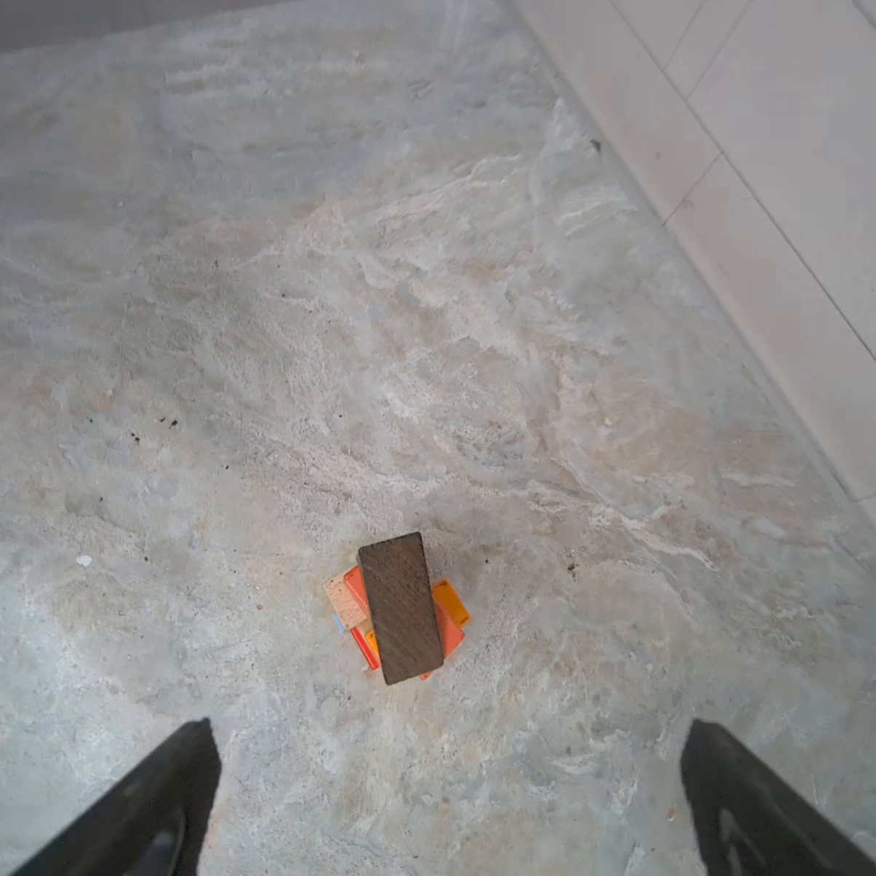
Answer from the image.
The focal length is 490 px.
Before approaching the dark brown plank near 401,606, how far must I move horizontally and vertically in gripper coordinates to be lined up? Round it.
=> Go 2cm left and 7cm down.
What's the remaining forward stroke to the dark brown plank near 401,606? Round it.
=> About 12cm, forward only.
